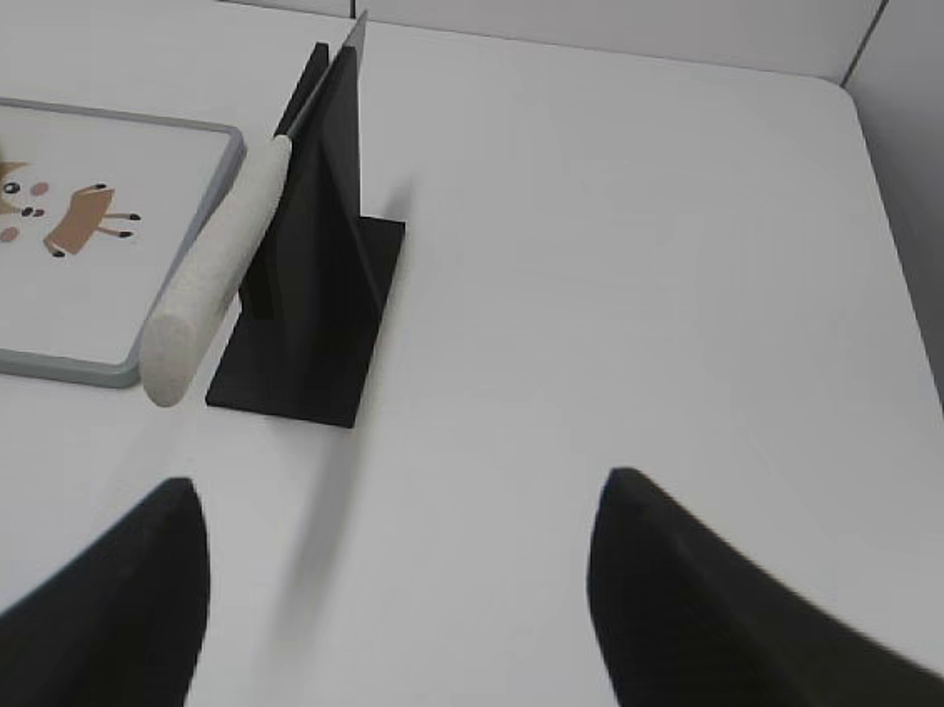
Q: What's the grasp width for the pale speckled handle @ <189, 312>?
A: about 2.0cm
Q: Find the depth of the pale speckled handle @ <189, 312>.
A: about 26.1cm
